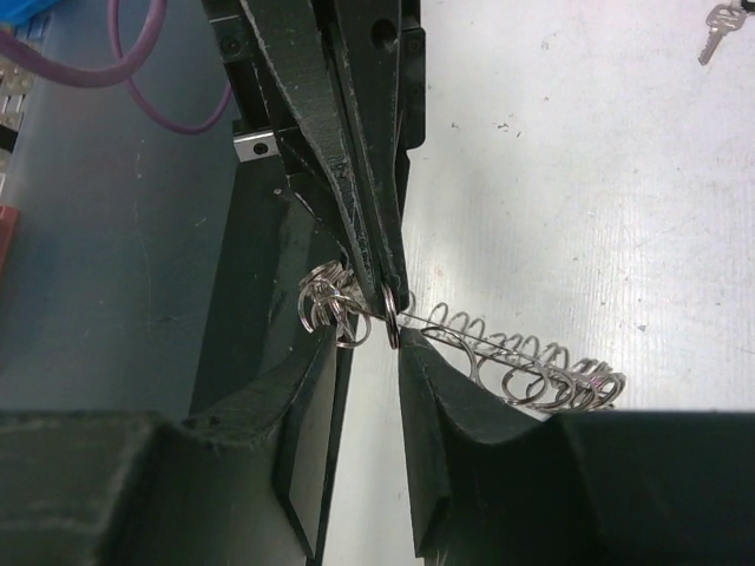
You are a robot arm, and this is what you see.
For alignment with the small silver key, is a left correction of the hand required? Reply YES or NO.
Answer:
NO
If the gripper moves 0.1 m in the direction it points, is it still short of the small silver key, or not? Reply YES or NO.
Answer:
YES
